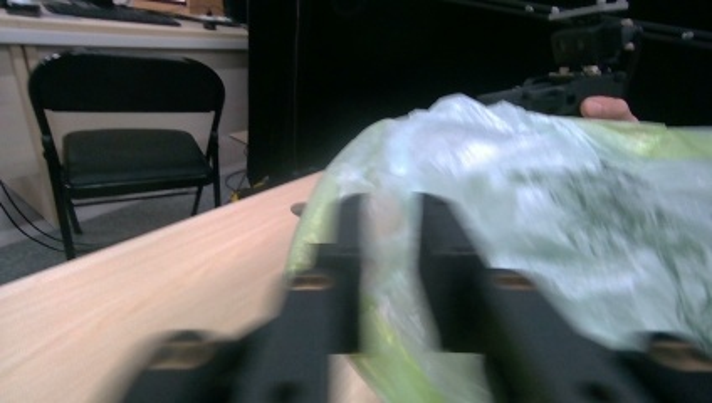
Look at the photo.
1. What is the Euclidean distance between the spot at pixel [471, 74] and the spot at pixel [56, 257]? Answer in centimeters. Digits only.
159.2
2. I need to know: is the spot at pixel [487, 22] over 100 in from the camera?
no
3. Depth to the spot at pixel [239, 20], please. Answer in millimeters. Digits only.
2015
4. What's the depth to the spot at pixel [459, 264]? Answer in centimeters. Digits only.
7.8
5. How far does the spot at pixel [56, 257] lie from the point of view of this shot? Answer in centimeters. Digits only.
127.1
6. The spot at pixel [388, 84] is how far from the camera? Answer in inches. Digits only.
57.8
